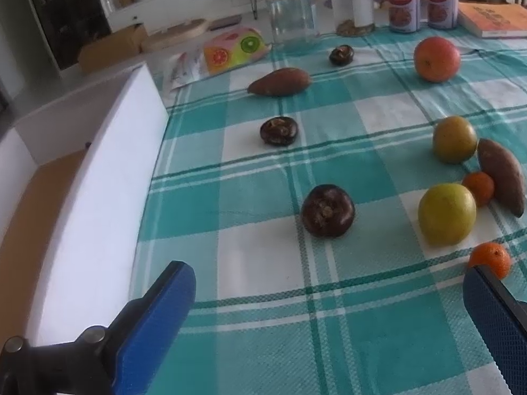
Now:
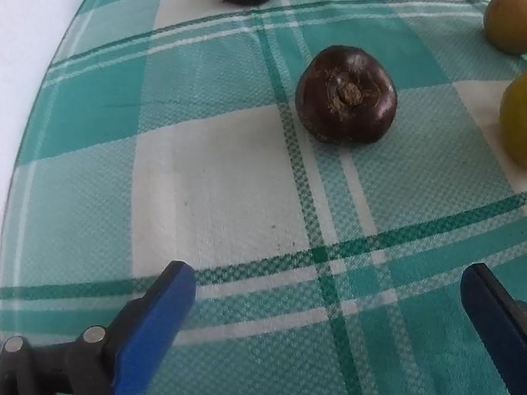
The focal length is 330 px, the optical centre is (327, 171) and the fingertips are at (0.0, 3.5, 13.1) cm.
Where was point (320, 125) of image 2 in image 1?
[312, 228]
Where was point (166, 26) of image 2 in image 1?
[230, 160]
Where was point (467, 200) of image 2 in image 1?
[393, 265]
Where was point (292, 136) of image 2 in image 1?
[301, 232]
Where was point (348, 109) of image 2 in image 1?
[325, 220]
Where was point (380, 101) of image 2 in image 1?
[343, 215]
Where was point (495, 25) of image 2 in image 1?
[438, 146]
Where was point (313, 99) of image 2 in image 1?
[308, 216]
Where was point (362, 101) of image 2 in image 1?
[332, 215]
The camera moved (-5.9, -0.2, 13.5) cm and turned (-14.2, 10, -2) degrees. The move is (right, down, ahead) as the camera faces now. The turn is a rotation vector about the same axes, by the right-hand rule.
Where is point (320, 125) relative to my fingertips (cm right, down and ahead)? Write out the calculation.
Same point in image 1: (312, 228)
Lens distortion: small
With the camera's turn undone = (312, 228) rotated by (14.2, -10, 2) degrees = (253, 144)
Shift in x = 253 - 320 = -67 px
Pixels from centre = 253 - 327 = -74 px
Depth = (focal length * move right - pixels from centre * move ahead) / shift = (330 * (-5.9) - (-74) * 13.5) / (-67) = (-1947 - (-999)) / (-67) = -948 / (-67) = 14.1 cm
Right of the camera = (x - centre x) * depth / focal length = (320 - 327) * 14.1 / 330 = -0.3 cm
Down from the camera = (y - centre y) * depth / focal length = (125 - 171) * 14.1 / 330 = -2.0 cm
Offset = (right, down, depth) - fingertips = (-0.3, -2.0, 14.1) - (0.0, 3.5, 13.1) = (-0.3, -5.5, 1.0) cm
If I closed now, would that point be between the fingertips? no
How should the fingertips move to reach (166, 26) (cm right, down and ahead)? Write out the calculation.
Same point in image 1: (230, 160)
Lens distortion: too large to triangulate
Estimated depth ~ 20.1 cm
Right of the camera ~ -11.6 cm
Down from the camera ~ -10.5 cm
Offset = (right, down, depth) - fingertips = (-11.6, -10.5, 20.1) - (0.0, 3.5, 13.1) = (-11.6, -14.0, 7.0) cm
If I closed now, would that point be between the fingertips? no
